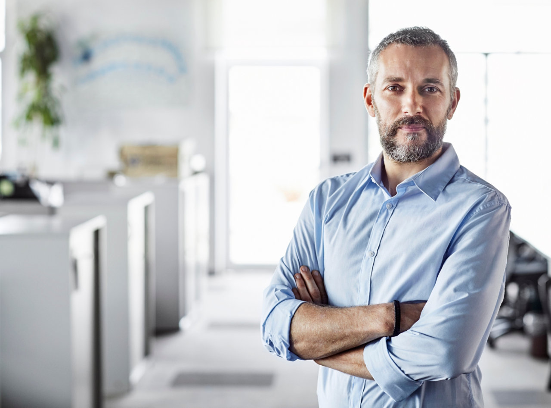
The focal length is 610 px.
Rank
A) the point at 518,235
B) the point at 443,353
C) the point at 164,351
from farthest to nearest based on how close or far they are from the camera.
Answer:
the point at 164,351 > the point at 518,235 > the point at 443,353

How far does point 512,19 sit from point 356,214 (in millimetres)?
3893

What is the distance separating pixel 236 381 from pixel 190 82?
4.06 m

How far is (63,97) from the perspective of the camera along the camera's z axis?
22.7 ft

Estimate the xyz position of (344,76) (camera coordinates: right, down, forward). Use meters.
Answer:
(0.75, -1.40, 6.71)

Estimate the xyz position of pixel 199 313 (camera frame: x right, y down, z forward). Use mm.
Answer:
(-658, 943, 5262)

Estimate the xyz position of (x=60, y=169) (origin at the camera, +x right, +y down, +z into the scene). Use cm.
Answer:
(-248, -39, 705)

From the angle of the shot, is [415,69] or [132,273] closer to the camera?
[415,69]

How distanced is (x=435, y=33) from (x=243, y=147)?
18.8ft

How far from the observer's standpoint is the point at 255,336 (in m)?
4.61

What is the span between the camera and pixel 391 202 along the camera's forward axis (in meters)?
1.45

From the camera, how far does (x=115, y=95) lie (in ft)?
22.7

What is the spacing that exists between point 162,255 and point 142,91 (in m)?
2.87

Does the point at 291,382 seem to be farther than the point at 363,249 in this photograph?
Yes

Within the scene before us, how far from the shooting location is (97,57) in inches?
271

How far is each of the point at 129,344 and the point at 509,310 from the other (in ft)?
10.1

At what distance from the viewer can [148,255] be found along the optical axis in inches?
159

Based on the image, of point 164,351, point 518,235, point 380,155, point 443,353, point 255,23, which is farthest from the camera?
point 255,23

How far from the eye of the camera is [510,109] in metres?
4.45

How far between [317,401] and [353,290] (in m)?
2.04

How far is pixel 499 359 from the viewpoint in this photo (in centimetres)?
406

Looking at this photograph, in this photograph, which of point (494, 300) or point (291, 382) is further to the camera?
point (291, 382)

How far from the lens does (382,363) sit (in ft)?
4.38
